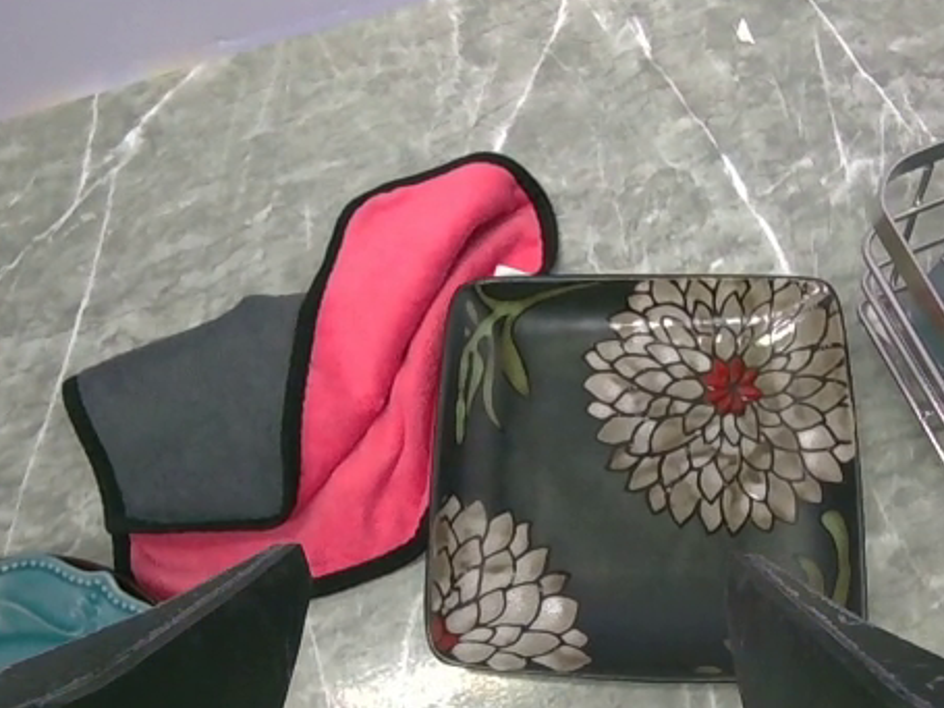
Input: Width of the square flowered plate please. I need it in centimetres. A rough figure will do. Tell me briefly.
Output: Maybe 19 cm.
Input: The square flowered plate is how far from the camera, in centimetres? A rough figure will do. Answer in a sentence.
Output: It's 40 cm away.
